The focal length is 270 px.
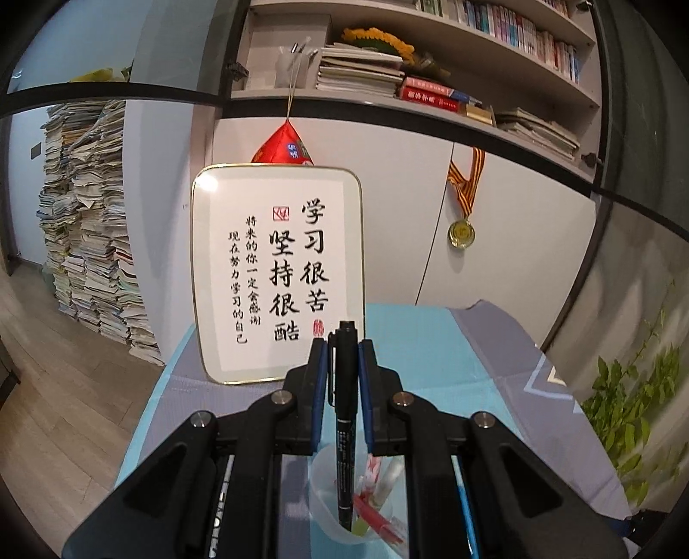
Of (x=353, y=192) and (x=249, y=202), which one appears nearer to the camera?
(x=249, y=202)

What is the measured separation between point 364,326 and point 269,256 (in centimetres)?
13.8

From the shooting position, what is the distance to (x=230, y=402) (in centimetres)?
24.3

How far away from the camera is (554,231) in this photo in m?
0.54

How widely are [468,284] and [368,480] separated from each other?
0.59m

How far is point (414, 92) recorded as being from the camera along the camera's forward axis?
0.44 meters

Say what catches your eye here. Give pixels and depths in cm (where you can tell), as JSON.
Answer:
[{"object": "frosted cup", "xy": [330, 516]}, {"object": "black marker", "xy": [345, 430], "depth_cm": 10.7}]

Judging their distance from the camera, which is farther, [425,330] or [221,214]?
[425,330]

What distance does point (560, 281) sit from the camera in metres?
0.62

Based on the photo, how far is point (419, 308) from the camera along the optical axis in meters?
0.46

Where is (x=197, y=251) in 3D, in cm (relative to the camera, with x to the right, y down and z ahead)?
(-15.4, -3.0, 24.3)

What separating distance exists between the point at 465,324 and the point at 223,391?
1.295ft

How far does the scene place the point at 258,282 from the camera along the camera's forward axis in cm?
26.9

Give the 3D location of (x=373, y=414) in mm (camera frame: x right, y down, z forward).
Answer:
(9, 43, 77)

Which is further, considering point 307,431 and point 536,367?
point 536,367

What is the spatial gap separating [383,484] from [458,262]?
1.844 ft

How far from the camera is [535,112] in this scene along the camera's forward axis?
599mm

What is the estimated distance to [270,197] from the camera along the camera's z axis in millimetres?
267
